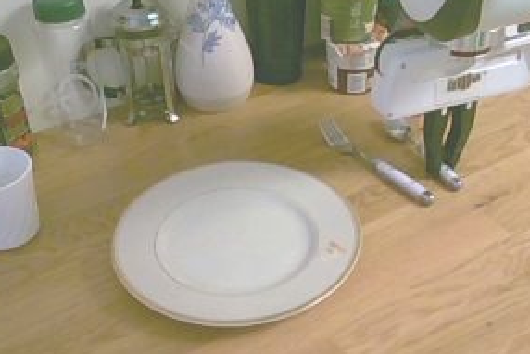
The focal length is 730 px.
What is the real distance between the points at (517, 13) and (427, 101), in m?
0.18
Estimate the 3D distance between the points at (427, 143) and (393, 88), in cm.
12.2
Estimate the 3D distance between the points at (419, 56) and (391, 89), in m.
0.04
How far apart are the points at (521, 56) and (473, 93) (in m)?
0.07
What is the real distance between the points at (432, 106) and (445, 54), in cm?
6.0
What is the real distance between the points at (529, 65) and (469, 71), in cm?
8.0
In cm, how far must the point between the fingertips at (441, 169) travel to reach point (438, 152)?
3.9
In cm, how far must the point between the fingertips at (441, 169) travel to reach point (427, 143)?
4.4
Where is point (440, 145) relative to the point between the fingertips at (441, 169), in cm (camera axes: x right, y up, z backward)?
-1.1, 2.7, 3.8
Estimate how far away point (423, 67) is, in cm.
76.0
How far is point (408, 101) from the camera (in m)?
0.77
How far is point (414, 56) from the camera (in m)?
0.74
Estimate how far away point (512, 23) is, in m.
0.63
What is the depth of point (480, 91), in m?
0.81
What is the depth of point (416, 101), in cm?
77.7
